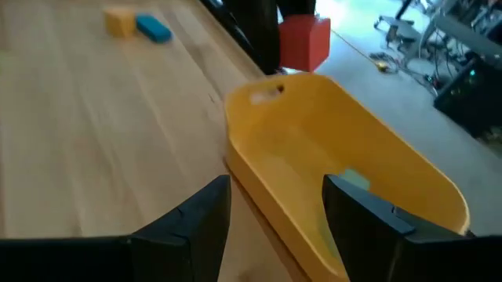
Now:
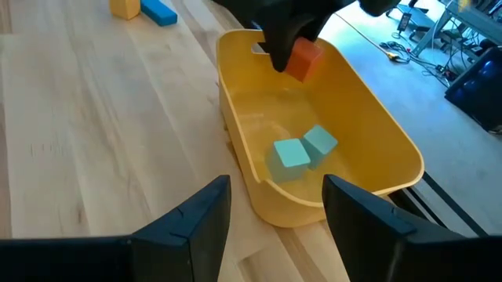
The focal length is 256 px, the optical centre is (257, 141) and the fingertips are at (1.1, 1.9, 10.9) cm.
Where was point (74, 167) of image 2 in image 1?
[70, 186]
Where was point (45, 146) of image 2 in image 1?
[43, 167]
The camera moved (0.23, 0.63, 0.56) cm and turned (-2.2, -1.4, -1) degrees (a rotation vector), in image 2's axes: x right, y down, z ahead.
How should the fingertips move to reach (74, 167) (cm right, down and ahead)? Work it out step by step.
Same point in image 1: (70, 186)
Lens distortion: small
With the camera's turn undone = (70, 186) rotated by (2.2, 1.4, 1) degrees = (80, 172)
Parallax in x = 80 - 74 = 6 px, too small to triangulate
Depth: about 22.0 cm
Right of the camera: about -15.9 cm
Down from the camera: about 2.2 cm
From the fingertips = (right, down, depth) - fingertips = (-15.9, 2.2, 22.0) - (1.1, 1.9, 10.9) = (-17.0, 0.3, 11.1) cm
Between the fingers? no
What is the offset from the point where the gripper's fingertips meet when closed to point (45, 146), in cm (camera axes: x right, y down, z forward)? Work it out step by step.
Same point in image 1: (43, 167)
Lens distortion: small
With the camera's turn undone = (43, 167) rotated by (2.2, 1.4, 1) degrees = (54, 153)
Parallax in x = 54 - 45 = 9 px, too small to triangulate
Depth: about 22.6 cm
Right of the camera: about -18.9 cm
Down from the camera: about 0.4 cm
From the fingertips = (right, down, depth) - fingertips = (-18.9, 0.4, 22.6) - (1.1, 1.9, 10.9) = (-20.0, -1.5, 11.7) cm
Between the fingers? no
